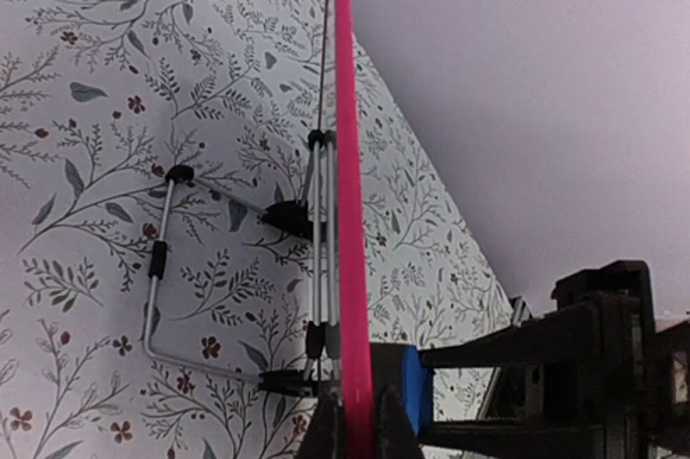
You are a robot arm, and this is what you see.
the pink strip located at 351,225 lateral offset ... left: 0.2 centimeters
end effector to the pink strip located at 351,225 axial ... 3.8 centimeters
